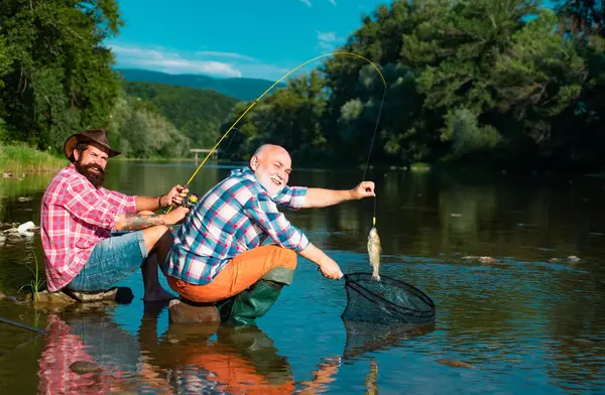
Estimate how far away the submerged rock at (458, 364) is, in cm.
498.4
